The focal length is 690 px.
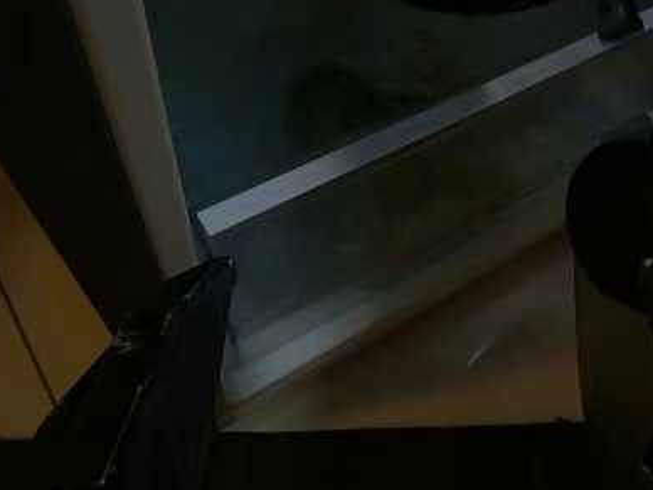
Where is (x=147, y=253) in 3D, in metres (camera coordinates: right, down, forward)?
(-0.057, 0.002, 0.228)

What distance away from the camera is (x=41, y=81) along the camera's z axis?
0.17 meters

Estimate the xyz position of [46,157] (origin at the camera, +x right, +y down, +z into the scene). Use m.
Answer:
(-0.075, -0.024, 0.190)

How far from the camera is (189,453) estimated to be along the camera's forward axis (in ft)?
0.30

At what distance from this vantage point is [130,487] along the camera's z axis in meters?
0.07

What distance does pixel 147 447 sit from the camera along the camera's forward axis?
0.08 metres

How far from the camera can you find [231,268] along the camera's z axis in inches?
4.62

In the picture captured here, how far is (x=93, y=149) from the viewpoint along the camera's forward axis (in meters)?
0.18

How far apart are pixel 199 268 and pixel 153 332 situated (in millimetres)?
24

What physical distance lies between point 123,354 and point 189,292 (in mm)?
16

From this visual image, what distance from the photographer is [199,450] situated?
0.315 ft

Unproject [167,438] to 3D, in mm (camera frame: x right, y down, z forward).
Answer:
(-18, 22, 84)

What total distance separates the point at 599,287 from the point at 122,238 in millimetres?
249

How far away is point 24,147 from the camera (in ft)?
0.61

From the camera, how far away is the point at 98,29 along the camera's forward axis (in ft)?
0.49
